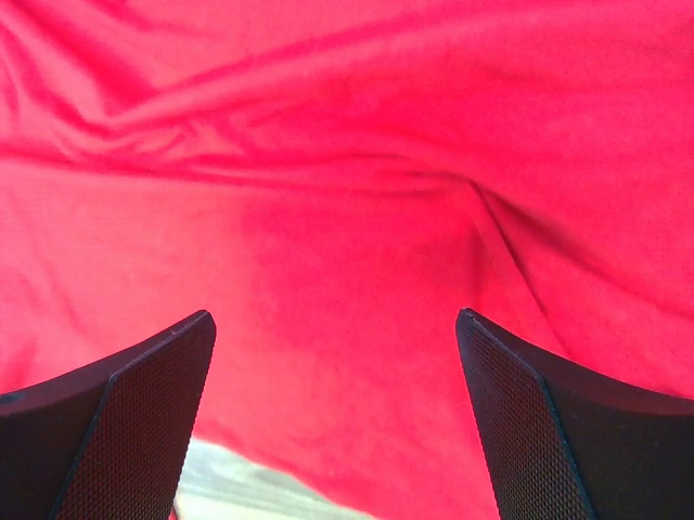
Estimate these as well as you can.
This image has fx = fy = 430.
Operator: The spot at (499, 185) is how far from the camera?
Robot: ~18.2 cm
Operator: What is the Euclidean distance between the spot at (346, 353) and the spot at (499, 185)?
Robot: ~11.8 cm
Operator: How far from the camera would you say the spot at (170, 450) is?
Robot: ~11.3 cm
